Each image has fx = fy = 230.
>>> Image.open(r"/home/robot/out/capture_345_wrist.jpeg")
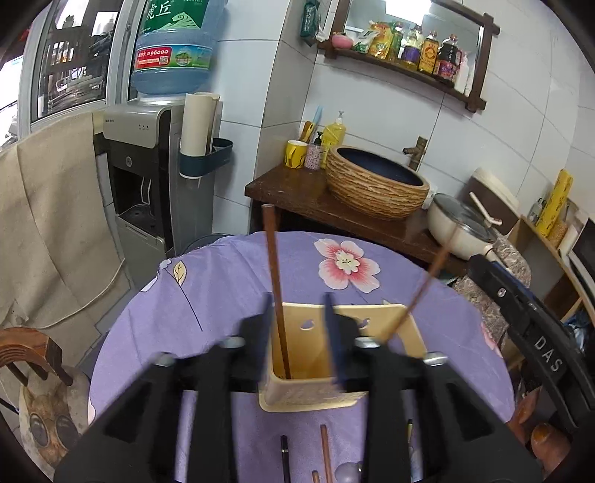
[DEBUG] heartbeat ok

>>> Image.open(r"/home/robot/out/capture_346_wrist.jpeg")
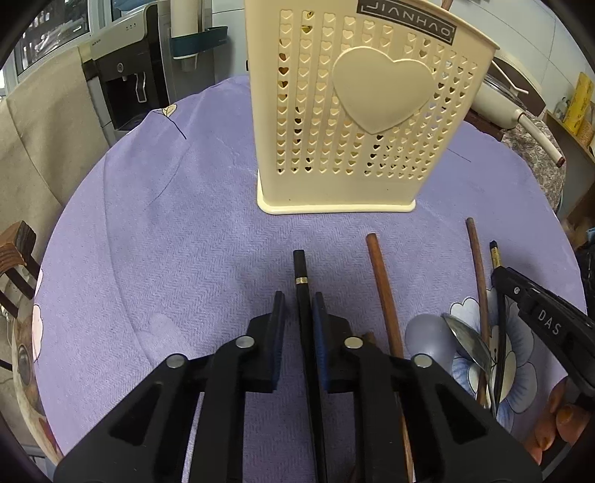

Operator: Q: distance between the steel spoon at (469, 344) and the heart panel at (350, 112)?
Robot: 6.3 inches
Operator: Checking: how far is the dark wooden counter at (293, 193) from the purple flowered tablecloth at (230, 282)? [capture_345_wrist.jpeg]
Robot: 16.9 inches
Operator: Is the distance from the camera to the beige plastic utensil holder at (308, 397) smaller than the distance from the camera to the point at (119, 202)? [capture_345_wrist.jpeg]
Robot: yes
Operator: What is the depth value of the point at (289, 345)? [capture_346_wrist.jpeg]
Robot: 4.5 inches
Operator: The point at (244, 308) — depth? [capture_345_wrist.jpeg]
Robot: 13.5 inches
